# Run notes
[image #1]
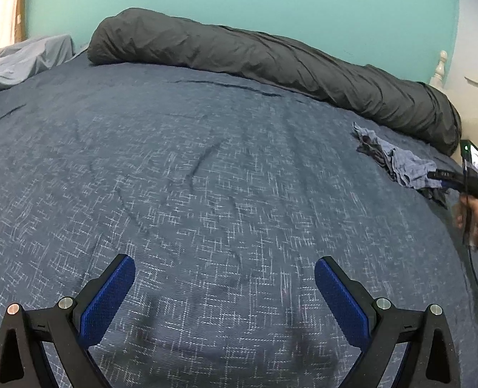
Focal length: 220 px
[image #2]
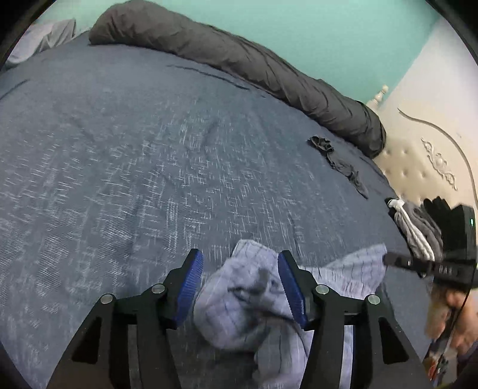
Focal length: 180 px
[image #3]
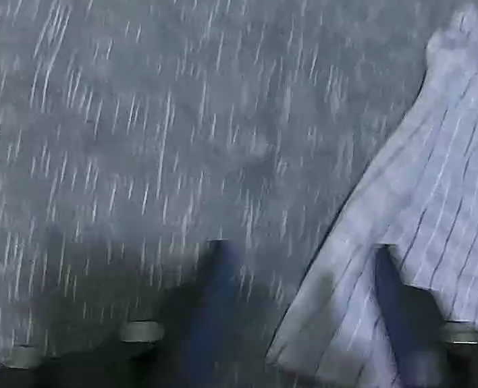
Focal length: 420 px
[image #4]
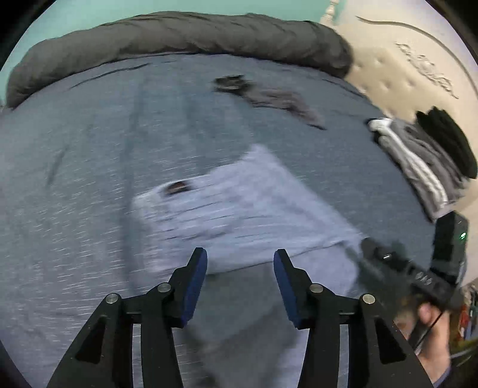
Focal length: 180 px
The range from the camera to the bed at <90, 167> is 20.4cm.
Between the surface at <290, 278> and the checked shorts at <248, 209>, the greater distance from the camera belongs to the checked shorts at <248, 209>.
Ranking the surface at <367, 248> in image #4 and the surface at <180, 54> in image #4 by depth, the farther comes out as the surface at <180, 54> in image #4.
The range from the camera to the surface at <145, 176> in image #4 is 22.2cm.
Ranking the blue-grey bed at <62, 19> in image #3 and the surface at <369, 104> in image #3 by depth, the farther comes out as the surface at <369, 104> in image #3.
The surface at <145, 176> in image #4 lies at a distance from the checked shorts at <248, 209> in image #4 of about 14.4cm.
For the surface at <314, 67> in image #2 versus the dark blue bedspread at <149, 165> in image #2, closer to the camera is the dark blue bedspread at <149, 165> in image #2.
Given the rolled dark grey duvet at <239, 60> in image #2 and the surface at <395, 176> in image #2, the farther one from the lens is the surface at <395, 176> in image #2.
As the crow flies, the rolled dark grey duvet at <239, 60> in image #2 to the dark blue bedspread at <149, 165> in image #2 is 69.0cm.
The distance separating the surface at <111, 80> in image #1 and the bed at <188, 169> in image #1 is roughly 48.8cm.
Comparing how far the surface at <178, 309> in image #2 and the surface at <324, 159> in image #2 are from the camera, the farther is the surface at <324, 159> in image #2.
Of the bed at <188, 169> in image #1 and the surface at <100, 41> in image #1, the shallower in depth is the bed at <188, 169> in image #1.
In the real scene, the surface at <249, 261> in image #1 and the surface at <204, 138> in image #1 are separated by 21.2cm, point to point.
